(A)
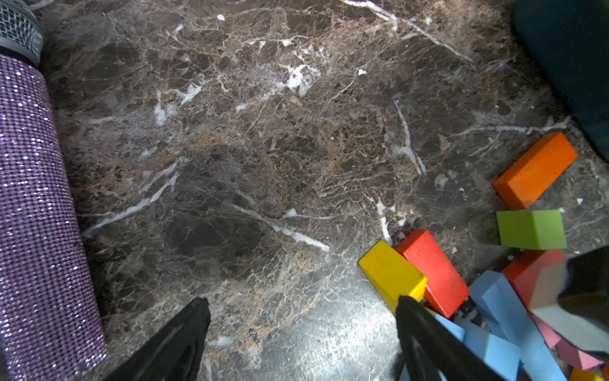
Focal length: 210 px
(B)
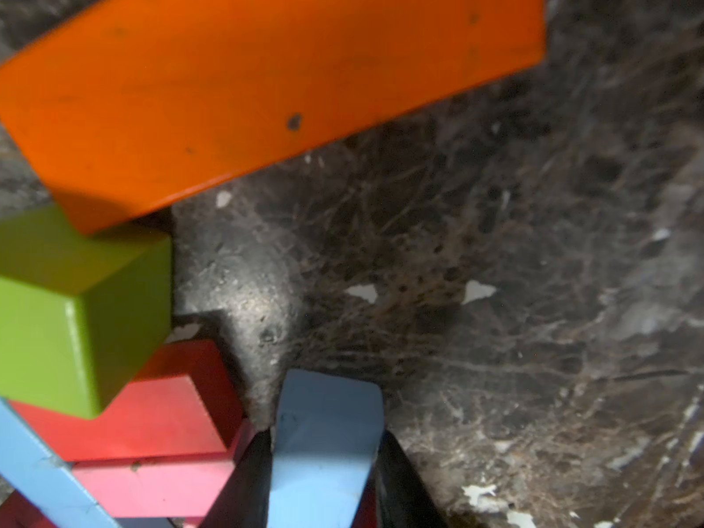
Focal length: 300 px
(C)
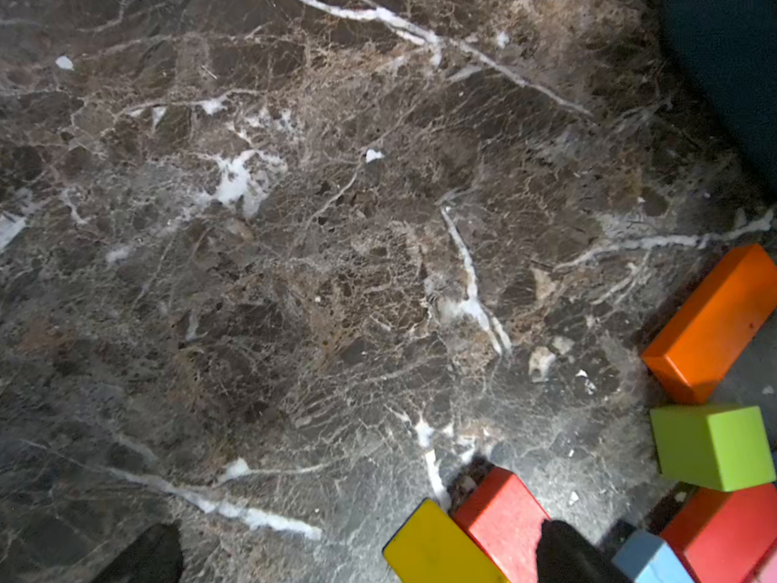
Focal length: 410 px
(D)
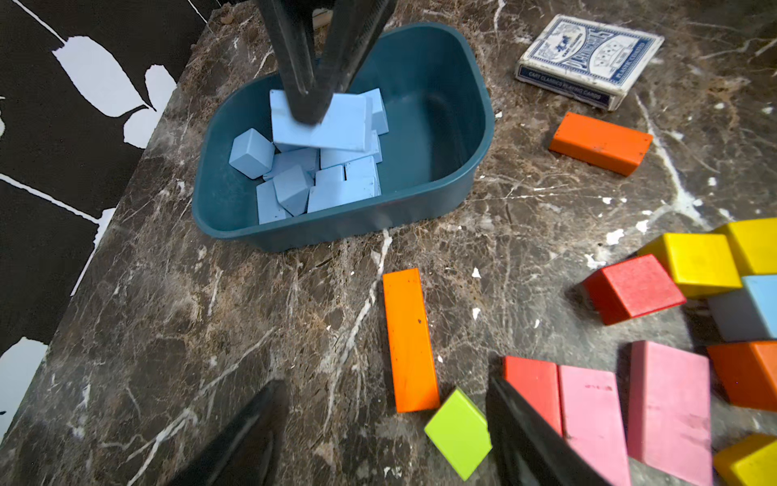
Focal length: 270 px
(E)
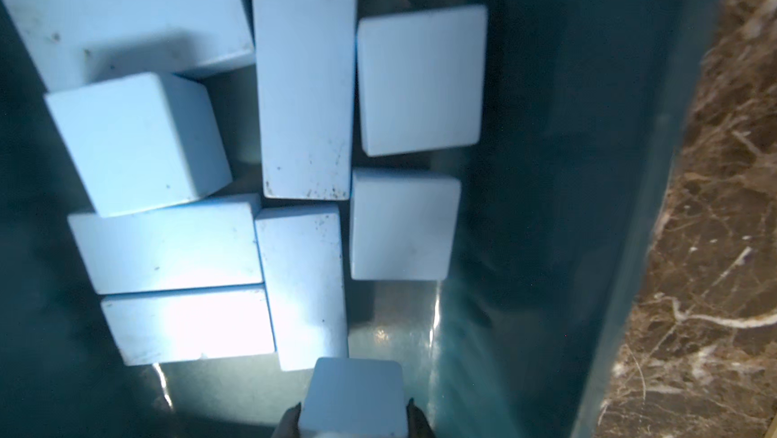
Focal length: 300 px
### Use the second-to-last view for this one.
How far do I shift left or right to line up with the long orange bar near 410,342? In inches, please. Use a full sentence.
The lateral shift required before the jaws line up with the long orange bar near 410,342 is 0.8 inches right.

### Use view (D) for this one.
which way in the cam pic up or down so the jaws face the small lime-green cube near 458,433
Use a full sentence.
For the fingers to point right at the small lime-green cube near 458,433, the wrist-cam view says move down.

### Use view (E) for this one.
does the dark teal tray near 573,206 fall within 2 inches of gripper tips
Nope

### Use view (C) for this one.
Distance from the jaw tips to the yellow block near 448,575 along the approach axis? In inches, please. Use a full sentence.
Ignoring sideways offset, the yellow block near 448,575 is ahead of the fingertips along the approach axis by 1.3 inches.

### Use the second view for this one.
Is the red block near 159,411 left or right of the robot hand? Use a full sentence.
Relative to the end effector, the red block near 159,411 falls on the left.

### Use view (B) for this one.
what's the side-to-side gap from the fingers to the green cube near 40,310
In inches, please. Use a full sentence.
I need to move sideways to line up with the green cube near 40,310, and the move is 1.9 inches left.

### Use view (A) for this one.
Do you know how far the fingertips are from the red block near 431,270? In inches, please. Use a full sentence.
From the fingertips, the distance to the red block near 431,270 comes to 5.1 inches.

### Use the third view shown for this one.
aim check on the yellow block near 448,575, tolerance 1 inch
Nope

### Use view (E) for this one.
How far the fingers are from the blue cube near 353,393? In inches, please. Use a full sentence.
The gap between the jaw tips and the blue cube near 353,393 is about 0.4 inches.

